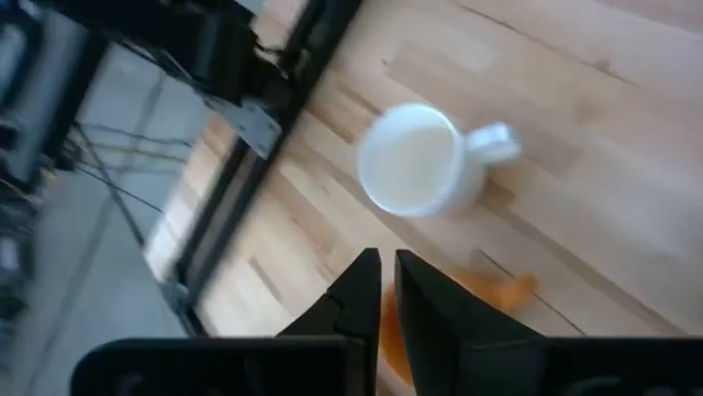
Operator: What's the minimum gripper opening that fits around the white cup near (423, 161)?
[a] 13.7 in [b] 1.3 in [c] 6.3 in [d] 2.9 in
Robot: d
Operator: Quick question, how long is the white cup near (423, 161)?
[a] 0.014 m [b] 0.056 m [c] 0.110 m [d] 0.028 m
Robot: c
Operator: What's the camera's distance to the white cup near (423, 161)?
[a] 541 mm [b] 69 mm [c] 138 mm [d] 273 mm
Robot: d
